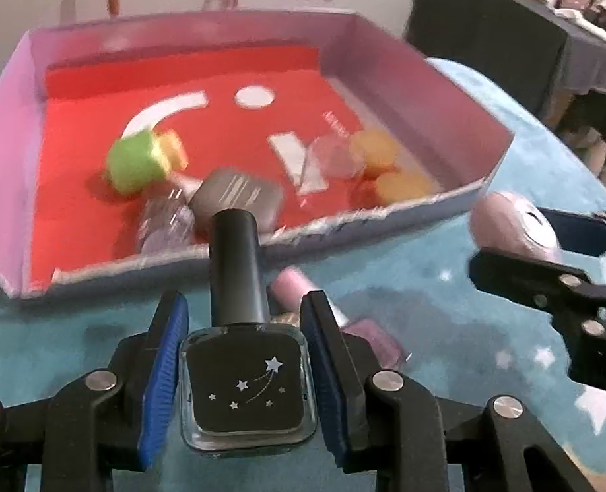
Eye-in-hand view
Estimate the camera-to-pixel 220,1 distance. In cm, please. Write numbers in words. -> one hundred eleven centimetres
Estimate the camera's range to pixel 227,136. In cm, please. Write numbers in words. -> twenty-nine centimetres
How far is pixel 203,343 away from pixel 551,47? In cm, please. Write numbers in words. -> one hundred twenty-seven centimetres
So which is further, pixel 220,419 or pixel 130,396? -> pixel 220,419
